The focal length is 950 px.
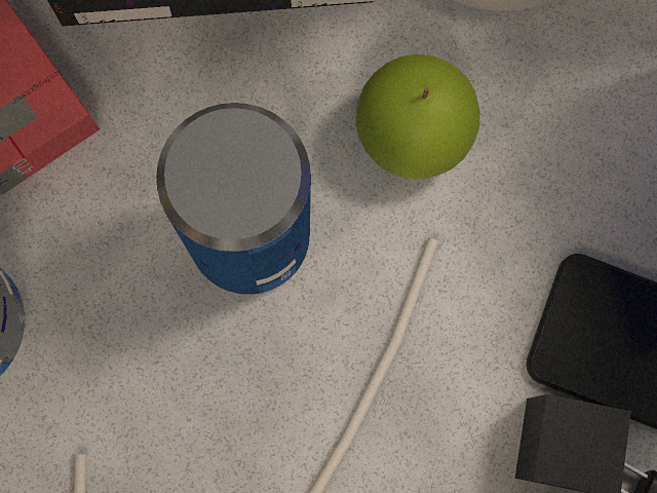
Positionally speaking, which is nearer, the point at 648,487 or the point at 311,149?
the point at 648,487

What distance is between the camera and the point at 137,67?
53.9 cm

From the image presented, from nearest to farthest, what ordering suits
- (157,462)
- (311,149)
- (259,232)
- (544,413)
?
(259,232)
(544,413)
(157,462)
(311,149)

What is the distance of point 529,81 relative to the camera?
0.543m

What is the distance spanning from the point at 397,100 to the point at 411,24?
0.092m

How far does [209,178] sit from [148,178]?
0.445ft

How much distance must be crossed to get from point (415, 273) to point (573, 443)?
0.397ft

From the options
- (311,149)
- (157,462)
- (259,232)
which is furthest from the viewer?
(311,149)

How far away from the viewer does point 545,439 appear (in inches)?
18.07

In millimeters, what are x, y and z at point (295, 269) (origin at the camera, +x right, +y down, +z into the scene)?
(-18, 12, 502)

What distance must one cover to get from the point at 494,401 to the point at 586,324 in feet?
0.211

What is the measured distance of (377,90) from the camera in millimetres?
484

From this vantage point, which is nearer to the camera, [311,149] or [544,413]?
[544,413]

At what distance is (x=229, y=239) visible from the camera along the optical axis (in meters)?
0.395

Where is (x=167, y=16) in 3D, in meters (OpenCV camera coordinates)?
(-0.092, -0.132, 0.544)

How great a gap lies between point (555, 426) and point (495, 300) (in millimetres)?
83

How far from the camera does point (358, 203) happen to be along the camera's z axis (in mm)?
525

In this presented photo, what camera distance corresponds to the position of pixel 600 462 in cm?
45.7

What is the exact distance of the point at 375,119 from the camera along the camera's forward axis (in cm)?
48.2

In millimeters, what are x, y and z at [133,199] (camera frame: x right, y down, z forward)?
(-108, -26, 523)

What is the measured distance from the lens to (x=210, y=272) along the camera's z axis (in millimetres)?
468

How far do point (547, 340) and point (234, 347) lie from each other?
167 mm
